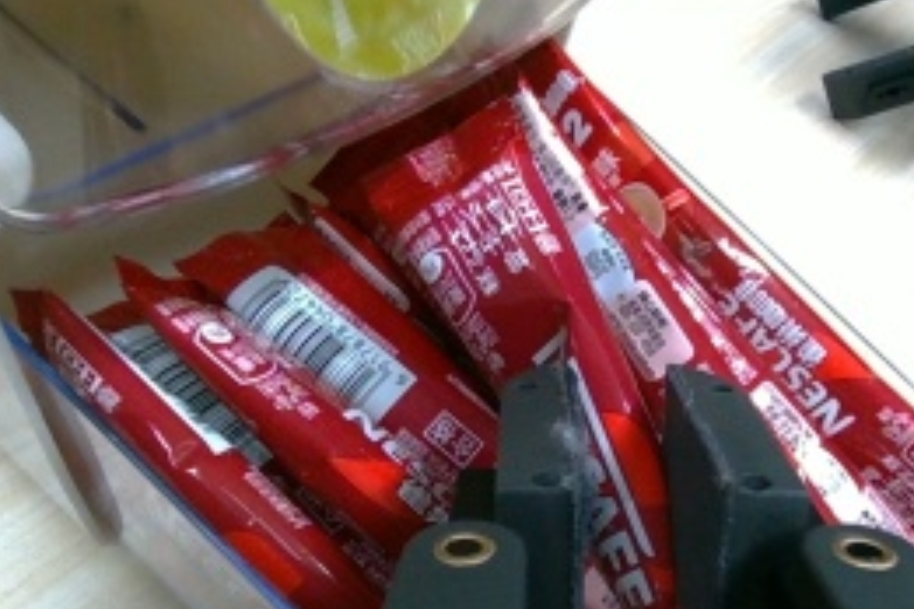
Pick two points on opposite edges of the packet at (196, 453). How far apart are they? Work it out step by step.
Physical span ~ 1.3 cm
Edges: (168, 482), (232, 418)
Span in the image = sqrt((232 - 168)**2 + (482 - 418)**2) = 91 px
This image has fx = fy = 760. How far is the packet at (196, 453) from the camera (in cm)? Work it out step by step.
Depth = focal length * physical span / span in the image = 760 * 1.3 / 91 = 10.9 cm
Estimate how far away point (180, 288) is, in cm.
12.0
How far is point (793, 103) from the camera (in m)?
0.342
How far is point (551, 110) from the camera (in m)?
0.164
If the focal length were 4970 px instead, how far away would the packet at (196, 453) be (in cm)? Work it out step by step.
Depth = focal length * physical span / span in the image = 4970 * 1.3 / 91 = 71.0 cm
